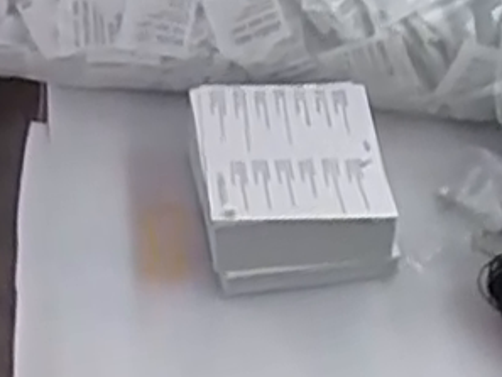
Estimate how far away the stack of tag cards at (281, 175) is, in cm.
56.9
